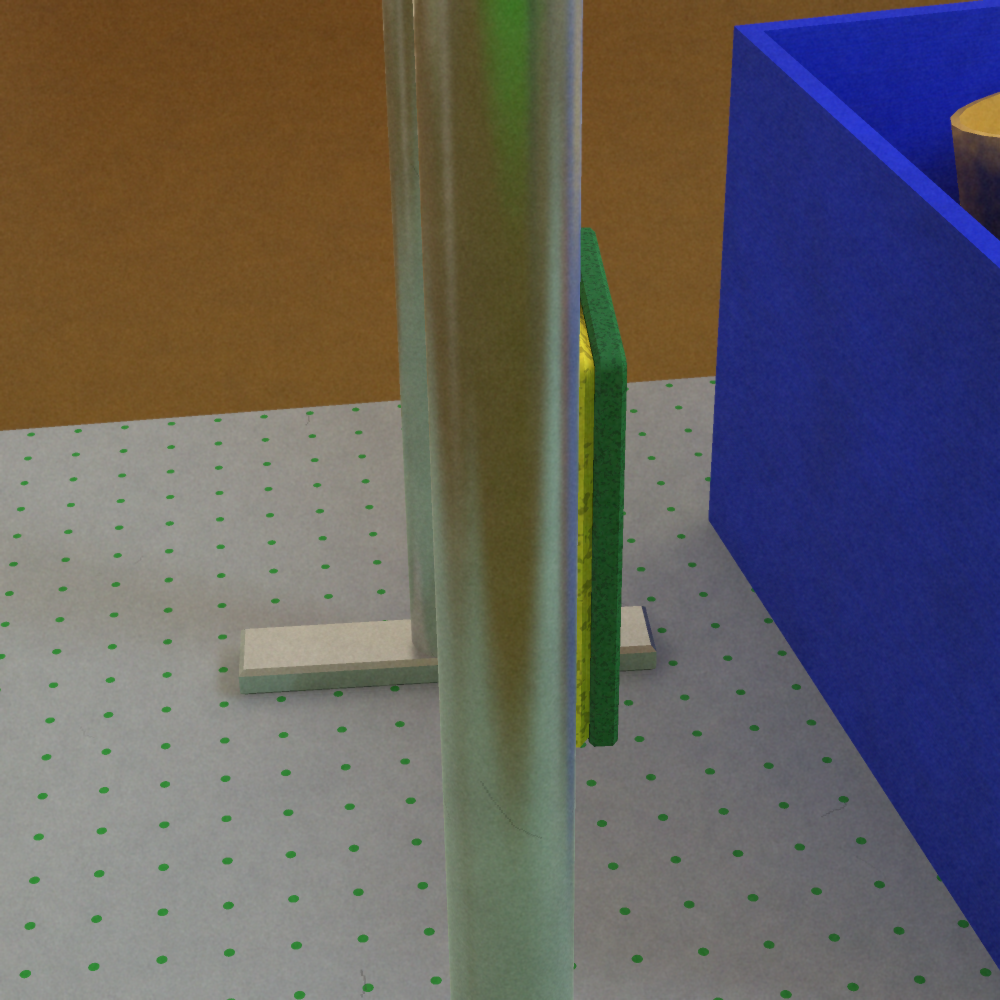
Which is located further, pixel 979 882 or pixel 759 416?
pixel 759 416

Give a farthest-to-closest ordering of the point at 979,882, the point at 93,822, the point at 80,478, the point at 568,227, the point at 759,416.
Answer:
the point at 80,478, the point at 759,416, the point at 93,822, the point at 979,882, the point at 568,227

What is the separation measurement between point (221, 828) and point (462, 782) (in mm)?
320

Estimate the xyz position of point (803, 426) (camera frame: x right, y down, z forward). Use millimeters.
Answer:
(112, -27, 724)

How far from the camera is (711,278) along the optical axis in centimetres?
285.0

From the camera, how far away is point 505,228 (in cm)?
31.9

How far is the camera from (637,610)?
77.5 centimetres

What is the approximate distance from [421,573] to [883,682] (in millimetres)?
174

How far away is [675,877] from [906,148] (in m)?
0.30

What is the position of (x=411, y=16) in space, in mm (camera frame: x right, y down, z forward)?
(-28, -152, 616)

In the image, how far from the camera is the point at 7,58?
3.67 meters

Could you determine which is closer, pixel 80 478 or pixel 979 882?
pixel 979 882

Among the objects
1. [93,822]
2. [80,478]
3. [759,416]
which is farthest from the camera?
[80,478]

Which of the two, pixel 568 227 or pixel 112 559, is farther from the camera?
pixel 112 559

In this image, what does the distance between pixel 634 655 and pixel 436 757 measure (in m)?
0.09

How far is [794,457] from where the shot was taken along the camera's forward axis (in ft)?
2.42

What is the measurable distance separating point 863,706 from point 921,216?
0.633 ft

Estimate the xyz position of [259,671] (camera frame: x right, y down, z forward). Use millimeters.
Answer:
(-91, 65, 746)

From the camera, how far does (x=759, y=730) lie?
730 mm

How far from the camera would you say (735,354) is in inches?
30.92

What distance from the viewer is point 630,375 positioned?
2608mm

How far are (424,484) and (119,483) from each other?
0.738 ft

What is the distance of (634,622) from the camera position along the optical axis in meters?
0.77
